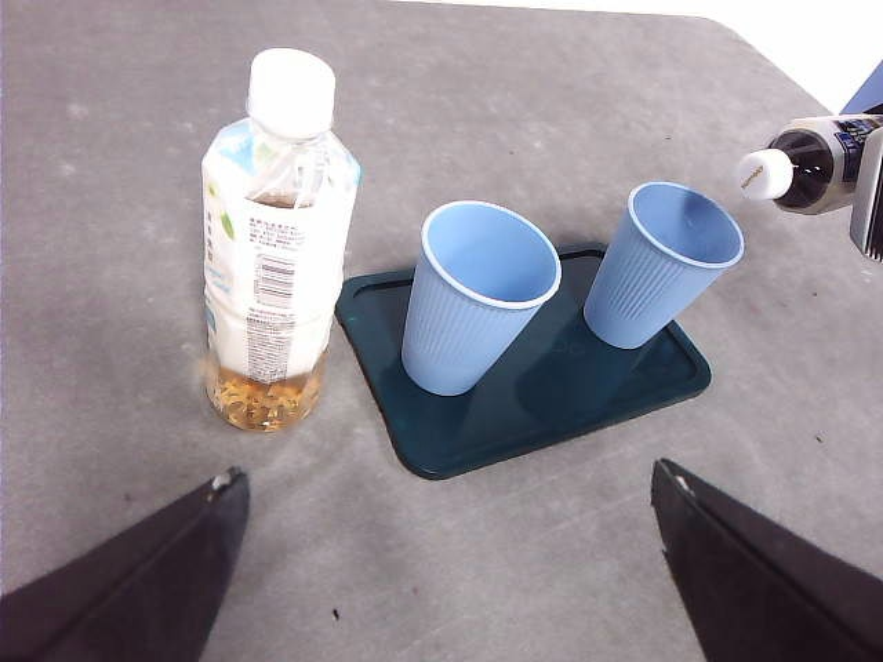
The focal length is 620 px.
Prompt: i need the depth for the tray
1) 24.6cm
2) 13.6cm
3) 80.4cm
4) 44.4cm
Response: 4) 44.4cm

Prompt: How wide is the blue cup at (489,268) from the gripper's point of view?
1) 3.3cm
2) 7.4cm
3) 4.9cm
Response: 2) 7.4cm

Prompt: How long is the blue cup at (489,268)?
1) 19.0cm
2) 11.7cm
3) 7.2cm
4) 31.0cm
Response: 2) 11.7cm

